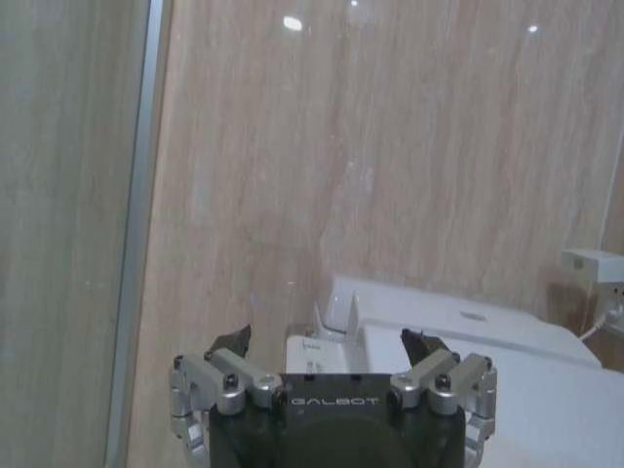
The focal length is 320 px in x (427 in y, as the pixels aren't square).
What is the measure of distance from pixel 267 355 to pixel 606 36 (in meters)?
0.962

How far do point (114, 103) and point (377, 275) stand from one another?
2.009 feet

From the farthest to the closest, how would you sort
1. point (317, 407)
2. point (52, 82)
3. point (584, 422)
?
1. point (52, 82)
2. point (584, 422)
3. point (317, 407)

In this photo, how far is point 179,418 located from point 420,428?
0.334 feet

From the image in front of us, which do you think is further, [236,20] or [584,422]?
[236,20]

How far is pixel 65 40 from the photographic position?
23.67 inches

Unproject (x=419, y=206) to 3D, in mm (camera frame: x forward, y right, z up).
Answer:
(710, 238, 58)

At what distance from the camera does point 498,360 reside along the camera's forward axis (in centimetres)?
39.3

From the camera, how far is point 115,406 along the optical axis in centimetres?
60.8

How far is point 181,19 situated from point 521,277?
0.866 meters

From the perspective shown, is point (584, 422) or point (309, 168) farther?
point (309, 168)

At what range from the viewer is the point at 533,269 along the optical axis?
749 millimetres

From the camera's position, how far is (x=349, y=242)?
0.689m

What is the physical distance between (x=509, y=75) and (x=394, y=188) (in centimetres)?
33.9

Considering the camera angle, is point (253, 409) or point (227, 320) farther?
point (227, 320)

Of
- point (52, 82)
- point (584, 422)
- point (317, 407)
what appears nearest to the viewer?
point (317, 407)

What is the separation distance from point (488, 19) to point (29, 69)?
949 mm

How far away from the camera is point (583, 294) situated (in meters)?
0.763

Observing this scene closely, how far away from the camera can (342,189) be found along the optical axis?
26.90 inches

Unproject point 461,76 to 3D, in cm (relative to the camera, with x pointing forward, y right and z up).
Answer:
(70.6, 33.4, 27.8)

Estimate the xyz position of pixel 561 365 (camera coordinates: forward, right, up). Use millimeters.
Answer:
(402, 319, -120)

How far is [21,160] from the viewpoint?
1.953 feet

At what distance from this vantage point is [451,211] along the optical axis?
2.357ft
